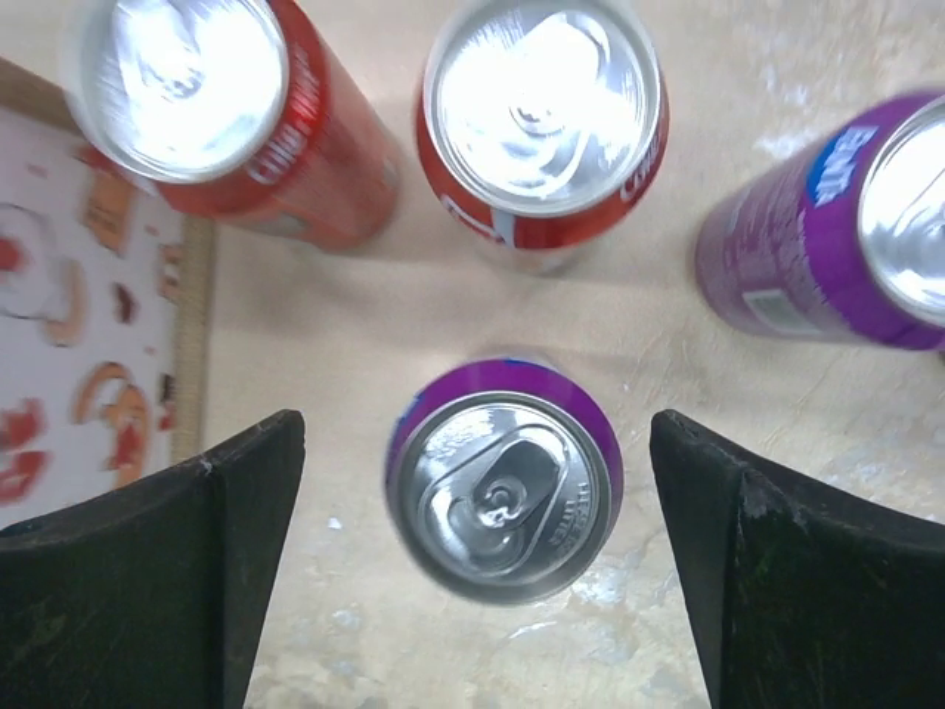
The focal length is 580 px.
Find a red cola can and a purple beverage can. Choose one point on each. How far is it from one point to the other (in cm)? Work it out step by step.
Red cola can: at (542, 110), depth ≈ 13.3 cm
Purple beverage can: at (504, 479), depth ≈ 14.0 cm
Offset in the image plane ≈ 8.7 cm
Depth offset = 14.0 - 13.3 = 0.7 cm
Distance = √(offset in the image plane² + depth offset²) = √(8.7² + 0.7²) = 8.7 cm
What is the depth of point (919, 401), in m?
0.242
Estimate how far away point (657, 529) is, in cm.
25.4
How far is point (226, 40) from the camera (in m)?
0.135
